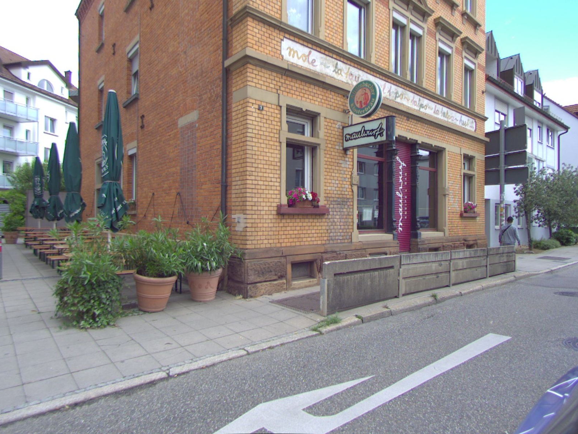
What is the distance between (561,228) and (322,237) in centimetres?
2587

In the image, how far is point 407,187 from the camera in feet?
35.1

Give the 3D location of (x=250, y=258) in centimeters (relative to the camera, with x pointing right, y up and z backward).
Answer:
(-71, -75, -664)

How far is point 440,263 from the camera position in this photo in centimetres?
794

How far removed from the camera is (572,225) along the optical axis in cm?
2624

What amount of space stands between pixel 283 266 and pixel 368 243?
280 cm

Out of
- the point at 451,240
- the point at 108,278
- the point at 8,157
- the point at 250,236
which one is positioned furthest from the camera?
the point at 8,157

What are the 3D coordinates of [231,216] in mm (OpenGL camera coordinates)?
(-1163, 6, -7095)

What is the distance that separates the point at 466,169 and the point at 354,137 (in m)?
6.47

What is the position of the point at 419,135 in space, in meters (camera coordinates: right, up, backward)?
(3.82, 2.30, -10.72)

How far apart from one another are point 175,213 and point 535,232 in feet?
80.8

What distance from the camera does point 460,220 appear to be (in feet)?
41.3

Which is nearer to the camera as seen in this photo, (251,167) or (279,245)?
(251,167)

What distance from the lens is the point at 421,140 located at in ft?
35.6

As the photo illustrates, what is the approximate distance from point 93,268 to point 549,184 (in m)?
21.2

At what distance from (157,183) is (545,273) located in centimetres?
1203

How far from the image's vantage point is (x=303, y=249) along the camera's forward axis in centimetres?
754

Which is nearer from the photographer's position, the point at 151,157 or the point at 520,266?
the point at 151,157

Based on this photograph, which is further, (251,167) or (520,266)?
(520,266)

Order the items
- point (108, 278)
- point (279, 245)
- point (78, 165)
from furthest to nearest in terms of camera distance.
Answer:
point (78, 165)
point (108, 278)
point (279, 245)

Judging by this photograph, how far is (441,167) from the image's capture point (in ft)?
40.0

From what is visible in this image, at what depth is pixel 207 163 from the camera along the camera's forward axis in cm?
782

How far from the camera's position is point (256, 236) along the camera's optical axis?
6.78 m
